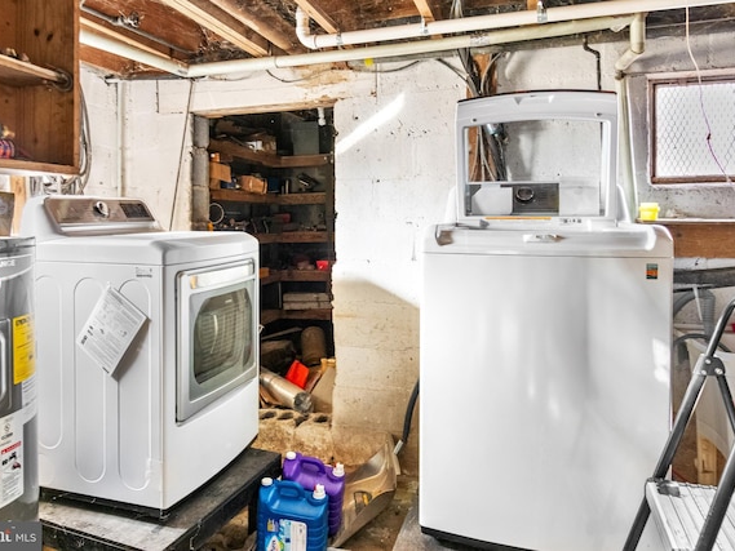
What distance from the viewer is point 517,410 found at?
165cm

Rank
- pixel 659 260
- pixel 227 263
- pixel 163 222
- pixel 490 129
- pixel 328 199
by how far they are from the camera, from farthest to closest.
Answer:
pixel 328 199 > pixel 163 222 > pixel 490 129 > pixel 227 263 > pixel 659 260

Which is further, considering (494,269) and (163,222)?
(163,222)

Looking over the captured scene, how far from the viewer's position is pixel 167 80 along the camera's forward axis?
3167 millimetres

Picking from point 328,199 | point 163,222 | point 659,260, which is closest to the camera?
point 659,260

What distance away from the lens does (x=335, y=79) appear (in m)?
2.86

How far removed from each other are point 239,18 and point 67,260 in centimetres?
139

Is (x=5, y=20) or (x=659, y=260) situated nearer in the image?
(x=659, y=260)

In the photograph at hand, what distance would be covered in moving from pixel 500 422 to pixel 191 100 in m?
2.66

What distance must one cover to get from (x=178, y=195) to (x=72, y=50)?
4.26 ft

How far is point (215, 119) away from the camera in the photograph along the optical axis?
362 centimetres

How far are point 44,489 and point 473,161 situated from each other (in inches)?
90.2

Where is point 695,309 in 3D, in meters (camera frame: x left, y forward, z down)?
(-1.56, 2.41, 0.16)

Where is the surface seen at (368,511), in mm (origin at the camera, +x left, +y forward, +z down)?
(-6, 2400, 1126)

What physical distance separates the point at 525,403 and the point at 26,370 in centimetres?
147

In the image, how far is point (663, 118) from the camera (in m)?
2.45

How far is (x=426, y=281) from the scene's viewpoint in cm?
173

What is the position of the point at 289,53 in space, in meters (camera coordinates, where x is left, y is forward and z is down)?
(0.44, 2.86, -1.26)

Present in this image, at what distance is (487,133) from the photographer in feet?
8.09

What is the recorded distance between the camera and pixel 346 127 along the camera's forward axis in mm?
2857

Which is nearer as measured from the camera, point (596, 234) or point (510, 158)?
point (596, 234)

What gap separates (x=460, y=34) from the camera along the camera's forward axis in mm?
2517

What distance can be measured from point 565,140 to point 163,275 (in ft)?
6.59
